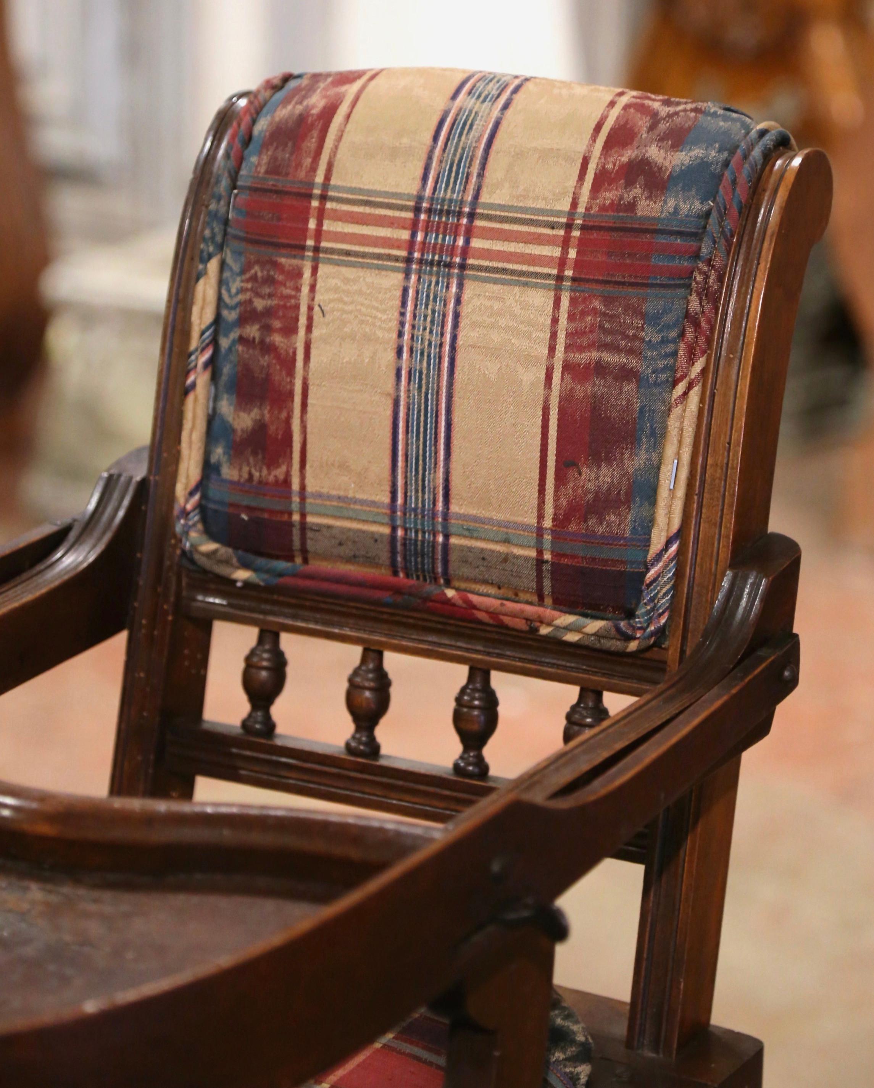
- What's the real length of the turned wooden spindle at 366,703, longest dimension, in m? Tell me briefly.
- The actual length of the turned wooden spindle at 366,703 is close to 0.06 metres.
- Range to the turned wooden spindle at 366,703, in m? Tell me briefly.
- The turned wooden spindle at 366,703 appears at a camera distance of 1.21 metres.
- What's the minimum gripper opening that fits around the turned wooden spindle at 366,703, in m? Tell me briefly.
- To fit around the turned wooden spindle at 366,703, the fingers should spread 0.02 metres.
